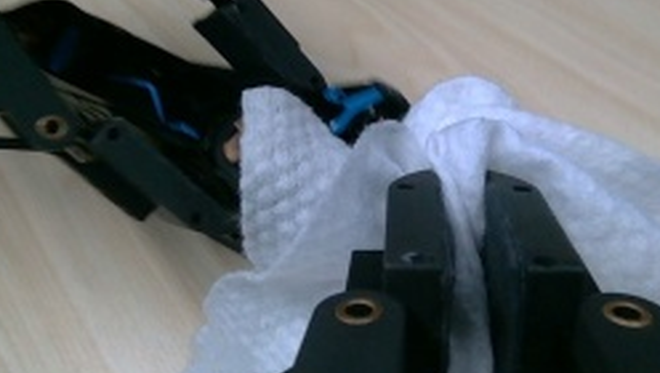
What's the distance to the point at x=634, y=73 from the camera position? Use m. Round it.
0.20 m, roughly.
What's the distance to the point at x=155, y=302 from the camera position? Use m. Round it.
0.19 m, roughly.
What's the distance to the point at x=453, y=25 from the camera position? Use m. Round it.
0.24 m, roughly.
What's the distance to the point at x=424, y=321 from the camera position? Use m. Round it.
0.07 m, roughly.
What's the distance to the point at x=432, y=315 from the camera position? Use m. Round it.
0.07 m, roughly.
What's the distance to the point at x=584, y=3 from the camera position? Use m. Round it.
0.23 m, roughly.
